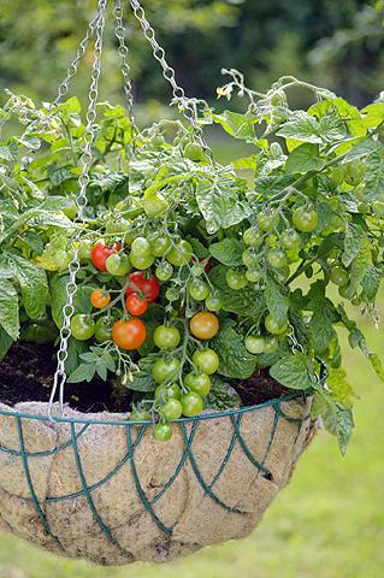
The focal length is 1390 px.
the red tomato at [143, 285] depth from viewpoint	1180mm
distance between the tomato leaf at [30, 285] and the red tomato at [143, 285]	95mm
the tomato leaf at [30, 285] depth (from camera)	1175mm
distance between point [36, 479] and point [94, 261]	189mm
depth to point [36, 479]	1157mm
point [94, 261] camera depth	1184mm
